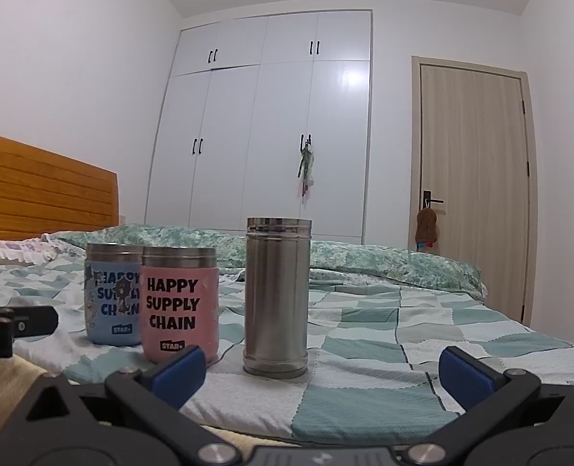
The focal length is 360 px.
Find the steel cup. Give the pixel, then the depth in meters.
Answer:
[277,297], 0.315 meters

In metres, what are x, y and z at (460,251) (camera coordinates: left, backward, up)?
(-1.143, -2.170, -0.110)

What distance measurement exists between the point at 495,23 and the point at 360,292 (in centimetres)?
268.6

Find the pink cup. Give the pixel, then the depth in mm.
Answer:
[180,304], 311 mm

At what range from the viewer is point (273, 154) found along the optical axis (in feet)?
8.336

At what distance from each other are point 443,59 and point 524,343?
2585 millimetres

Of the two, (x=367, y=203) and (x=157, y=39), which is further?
(x=157, y=39)

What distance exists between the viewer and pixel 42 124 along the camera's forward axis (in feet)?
5.497

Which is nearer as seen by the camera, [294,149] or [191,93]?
[294,149]

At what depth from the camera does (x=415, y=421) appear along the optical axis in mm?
189

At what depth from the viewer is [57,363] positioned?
0.818ft

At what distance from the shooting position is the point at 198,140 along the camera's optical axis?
2.714 m

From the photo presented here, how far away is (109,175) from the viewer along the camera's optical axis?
2.278m

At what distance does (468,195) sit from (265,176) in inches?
55.85

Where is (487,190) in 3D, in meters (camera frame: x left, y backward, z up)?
(-1.353, -2.152, 0.318)

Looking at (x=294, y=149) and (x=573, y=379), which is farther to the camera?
(x=294, y=149)

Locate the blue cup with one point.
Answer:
(113, 295)

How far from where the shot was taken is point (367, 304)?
2.616ft

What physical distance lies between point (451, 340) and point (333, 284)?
66.8 cm

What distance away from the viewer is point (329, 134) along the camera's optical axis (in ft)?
8.045
